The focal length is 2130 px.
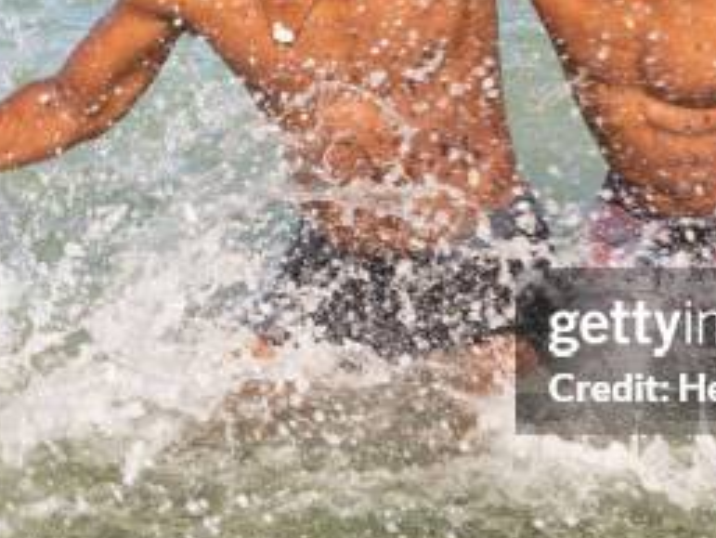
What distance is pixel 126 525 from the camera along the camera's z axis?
4.73 metres

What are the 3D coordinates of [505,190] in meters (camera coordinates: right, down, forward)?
(0.34, -0.18, 4.84)

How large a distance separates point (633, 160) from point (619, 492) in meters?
0.76

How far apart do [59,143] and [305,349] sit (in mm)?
766

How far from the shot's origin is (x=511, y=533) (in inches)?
185

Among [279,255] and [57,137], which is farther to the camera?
[279,255]

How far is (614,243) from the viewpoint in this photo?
5022 millimetres

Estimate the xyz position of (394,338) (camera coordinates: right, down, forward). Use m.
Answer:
(0.08, 0.16, 4.96)

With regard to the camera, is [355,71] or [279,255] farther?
[279,255]

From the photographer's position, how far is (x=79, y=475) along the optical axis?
16.2 feet

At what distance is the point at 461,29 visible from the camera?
4.57 m

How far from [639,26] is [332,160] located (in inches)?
29.0

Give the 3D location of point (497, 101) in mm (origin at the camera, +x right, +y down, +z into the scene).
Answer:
(310, -371, 4725)

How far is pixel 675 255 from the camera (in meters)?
4.96

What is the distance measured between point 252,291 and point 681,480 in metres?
1.15

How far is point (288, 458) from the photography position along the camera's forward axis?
16.5 feet

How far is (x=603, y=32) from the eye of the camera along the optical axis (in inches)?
184

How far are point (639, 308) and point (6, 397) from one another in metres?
1.57

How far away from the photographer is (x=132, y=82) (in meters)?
4.73

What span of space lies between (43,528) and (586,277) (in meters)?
1.38
